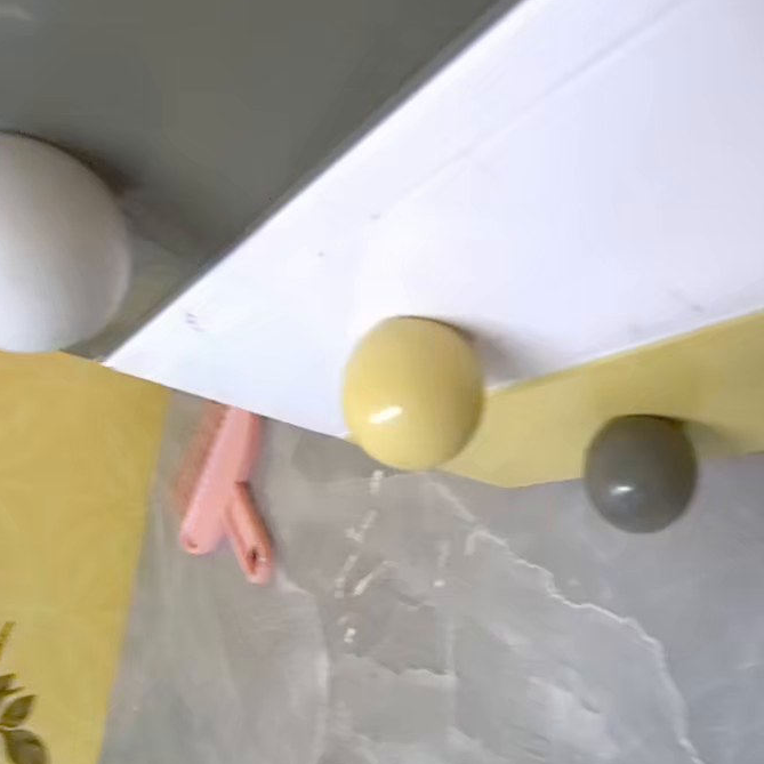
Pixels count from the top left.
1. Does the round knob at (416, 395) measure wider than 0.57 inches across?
yes
